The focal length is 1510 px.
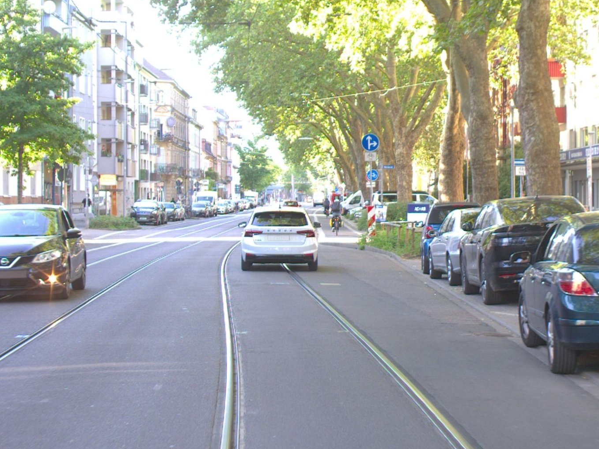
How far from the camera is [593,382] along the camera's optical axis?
43.5 feet

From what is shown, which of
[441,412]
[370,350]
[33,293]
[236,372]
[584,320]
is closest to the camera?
[441,412]

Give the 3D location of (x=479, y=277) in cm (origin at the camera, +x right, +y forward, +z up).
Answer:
(299, 2515, -88)

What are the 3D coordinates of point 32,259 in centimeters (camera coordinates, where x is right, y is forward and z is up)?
(-417, 2373, -55)

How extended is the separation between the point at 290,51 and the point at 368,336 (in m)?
60.3

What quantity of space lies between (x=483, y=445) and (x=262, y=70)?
232 ft

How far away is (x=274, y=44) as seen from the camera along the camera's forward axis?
79744mm

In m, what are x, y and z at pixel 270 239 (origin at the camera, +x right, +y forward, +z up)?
(-0.64, 32.83, -0.33)

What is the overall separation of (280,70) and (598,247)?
212ft

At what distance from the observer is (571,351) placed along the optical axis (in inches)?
523

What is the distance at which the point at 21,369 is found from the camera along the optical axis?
554 inches

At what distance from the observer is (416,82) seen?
78554 mm

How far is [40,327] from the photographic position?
1888 centimetres

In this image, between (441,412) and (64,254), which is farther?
(64,254)

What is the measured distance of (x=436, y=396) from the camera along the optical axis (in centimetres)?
1208

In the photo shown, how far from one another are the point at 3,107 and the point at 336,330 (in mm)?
43484

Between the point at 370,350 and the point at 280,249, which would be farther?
the point at 280,249

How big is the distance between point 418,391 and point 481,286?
1274 cm

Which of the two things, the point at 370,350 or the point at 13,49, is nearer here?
the point at 370,350

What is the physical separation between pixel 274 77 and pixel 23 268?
5419cm

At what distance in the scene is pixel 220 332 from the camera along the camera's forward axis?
58.6ft

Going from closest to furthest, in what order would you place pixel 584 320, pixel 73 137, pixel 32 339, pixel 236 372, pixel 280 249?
pixel 584 320, pixel 236 372, pixel 32 339, pixel 280 249, pixel 73 137

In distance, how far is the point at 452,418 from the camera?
10868 mm
